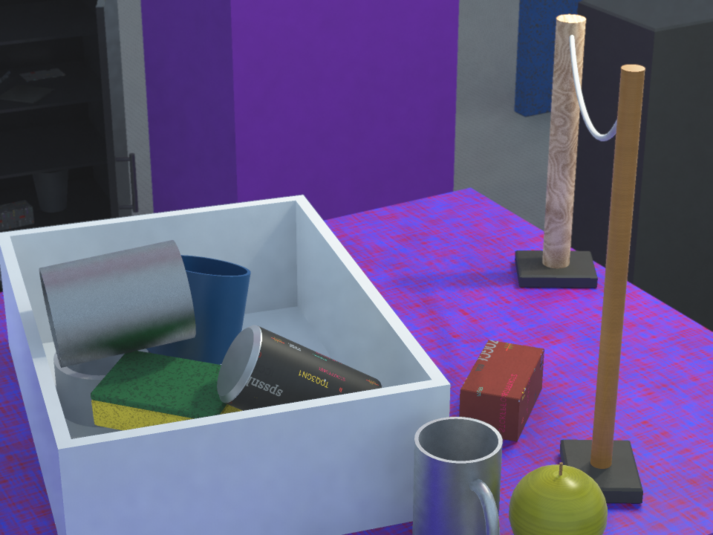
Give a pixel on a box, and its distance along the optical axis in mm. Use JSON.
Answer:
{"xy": [503, 387], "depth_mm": 1317}

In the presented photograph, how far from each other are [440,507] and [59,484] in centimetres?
28.1

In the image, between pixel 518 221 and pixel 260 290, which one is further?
pixel 518 221

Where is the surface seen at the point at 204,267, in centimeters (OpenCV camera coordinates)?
(-13.9, 0.0, 139.0)

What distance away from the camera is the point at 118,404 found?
1.209 m

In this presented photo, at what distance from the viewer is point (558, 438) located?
4.342ft

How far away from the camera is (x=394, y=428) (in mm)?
1167

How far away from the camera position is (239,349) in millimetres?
1197

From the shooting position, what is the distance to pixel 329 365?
3.946 ft

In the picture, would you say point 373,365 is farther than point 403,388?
Yes

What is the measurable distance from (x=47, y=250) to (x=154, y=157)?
132.0 centimetres

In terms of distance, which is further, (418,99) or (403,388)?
(418,99)

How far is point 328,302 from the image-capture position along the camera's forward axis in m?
1.431

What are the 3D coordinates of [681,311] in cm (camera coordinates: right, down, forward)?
(59.8, 8.1, 279.4)

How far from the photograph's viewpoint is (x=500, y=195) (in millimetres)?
3727

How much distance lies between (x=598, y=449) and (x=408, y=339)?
0.181 meters

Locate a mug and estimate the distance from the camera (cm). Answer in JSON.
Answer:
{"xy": [118, 302], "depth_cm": 121.6}

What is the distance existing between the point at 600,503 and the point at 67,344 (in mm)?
436

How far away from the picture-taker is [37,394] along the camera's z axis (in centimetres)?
120.3
